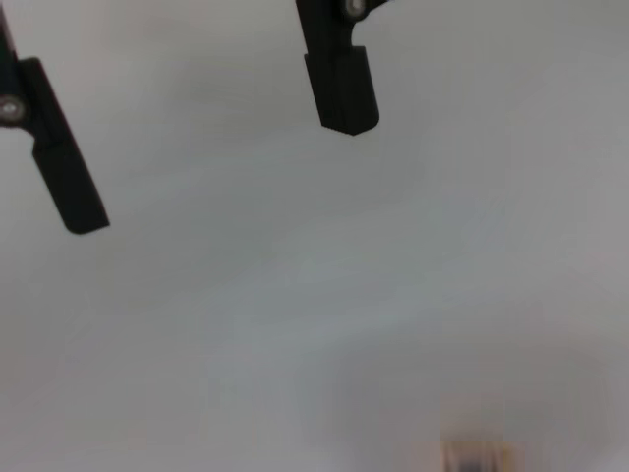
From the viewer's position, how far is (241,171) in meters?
0.22

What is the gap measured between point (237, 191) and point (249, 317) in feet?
0.15

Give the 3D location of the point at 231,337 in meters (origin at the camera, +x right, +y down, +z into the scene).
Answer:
(-0.031, 0.035, 0.207)

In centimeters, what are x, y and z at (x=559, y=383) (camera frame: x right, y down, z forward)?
(7.7, 4.7, 19.4)

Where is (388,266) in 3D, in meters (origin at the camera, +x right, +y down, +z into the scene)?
(0.024, 0.010, 0.207)

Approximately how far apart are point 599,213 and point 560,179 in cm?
1.7

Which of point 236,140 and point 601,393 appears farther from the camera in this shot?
point 236,140

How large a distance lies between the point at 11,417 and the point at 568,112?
0.728 feet

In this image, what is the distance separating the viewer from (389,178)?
8.40 inches

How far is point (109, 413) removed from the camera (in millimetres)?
205

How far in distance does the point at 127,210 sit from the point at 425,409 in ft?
0.42

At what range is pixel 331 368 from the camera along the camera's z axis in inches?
7.92

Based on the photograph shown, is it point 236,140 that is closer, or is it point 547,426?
point 547,426

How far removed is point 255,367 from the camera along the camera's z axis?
0.669ft

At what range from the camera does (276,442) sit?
0.650 ft

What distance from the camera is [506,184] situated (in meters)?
0.21

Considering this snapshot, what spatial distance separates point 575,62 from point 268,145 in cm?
11.5

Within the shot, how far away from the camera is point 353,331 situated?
0.20m

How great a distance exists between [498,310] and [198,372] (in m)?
0.10

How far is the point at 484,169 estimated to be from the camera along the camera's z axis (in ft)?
0.69
